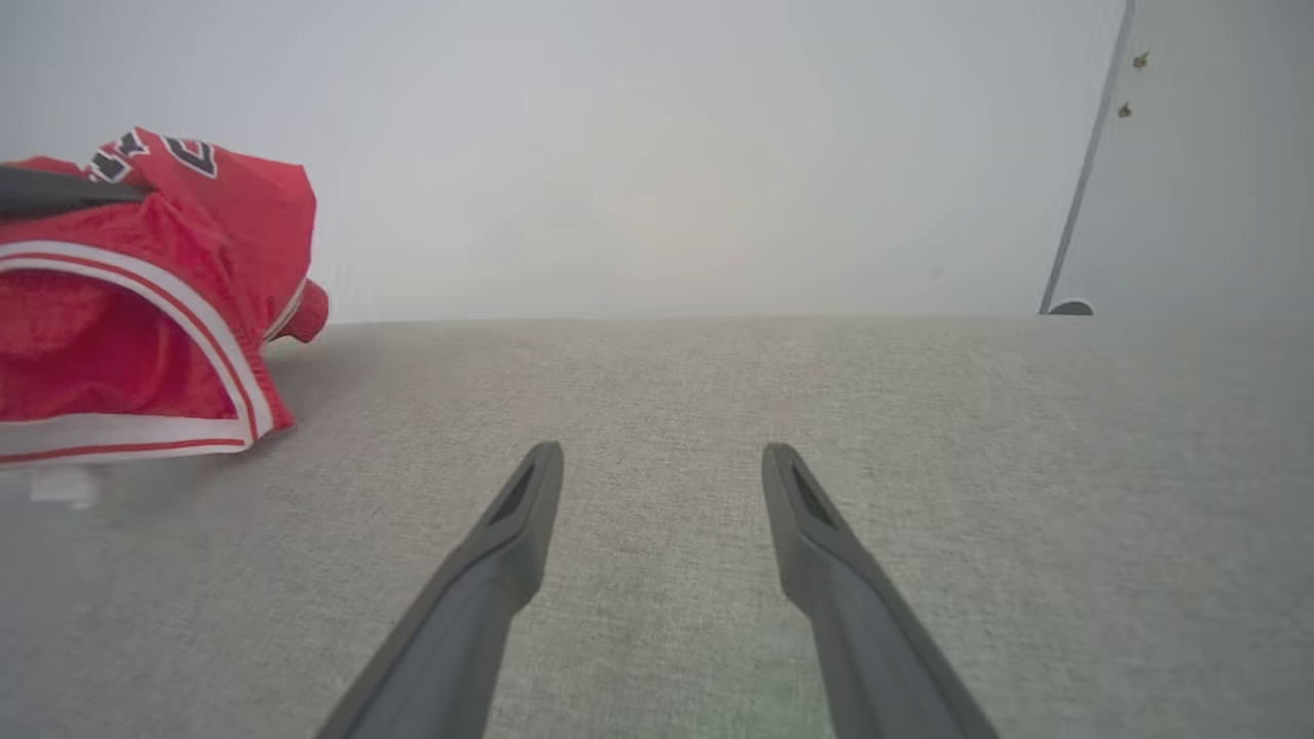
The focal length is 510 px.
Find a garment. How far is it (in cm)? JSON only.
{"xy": [133, 307], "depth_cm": 22.7}
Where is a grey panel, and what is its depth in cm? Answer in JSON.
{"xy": [1211, 154], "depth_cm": 42.0}
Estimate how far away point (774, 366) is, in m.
0.268
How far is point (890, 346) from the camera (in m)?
0.274
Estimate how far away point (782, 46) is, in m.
0.415
